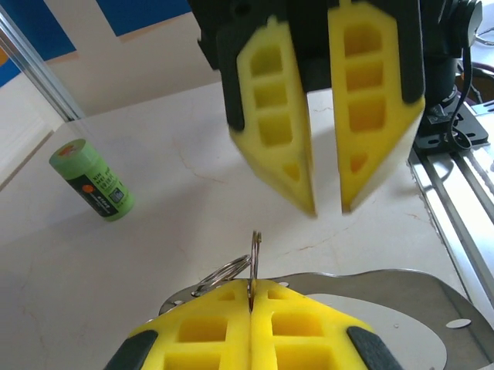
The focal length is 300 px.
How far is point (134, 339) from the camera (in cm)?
6.3
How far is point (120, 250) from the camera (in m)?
0.371
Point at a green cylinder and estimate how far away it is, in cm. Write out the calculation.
Position in the image: (78, 162)
Edges: (62, 146), (127, 211)
Size in pixels = √((127 − 62)² + (211 − 146)²) = 92 px
Real size ≈ 11.3 cm
Depth = focal length × real size ÷ size in pixels = 300 × 11.3 ÷ 92 = 36.8 cm
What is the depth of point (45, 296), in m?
0.354
